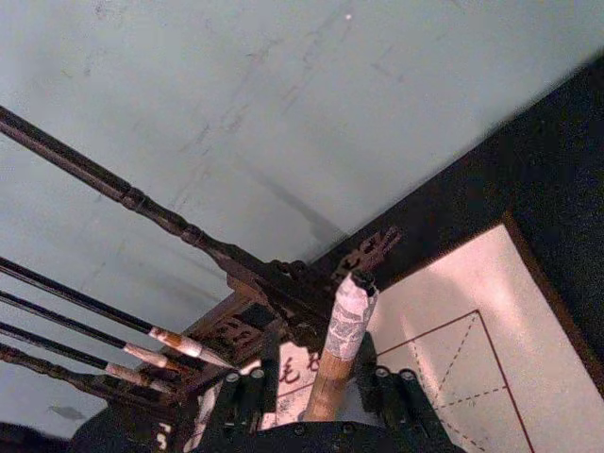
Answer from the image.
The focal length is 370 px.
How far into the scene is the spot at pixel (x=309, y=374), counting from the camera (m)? 0.329 m
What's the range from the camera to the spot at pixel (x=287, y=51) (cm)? 28.0 cm
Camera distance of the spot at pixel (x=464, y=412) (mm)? 213 mm
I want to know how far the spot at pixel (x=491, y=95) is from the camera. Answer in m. 0.302 m
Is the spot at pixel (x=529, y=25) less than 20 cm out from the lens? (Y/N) N
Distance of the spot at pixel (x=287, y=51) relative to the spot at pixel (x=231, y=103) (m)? 0.063 m
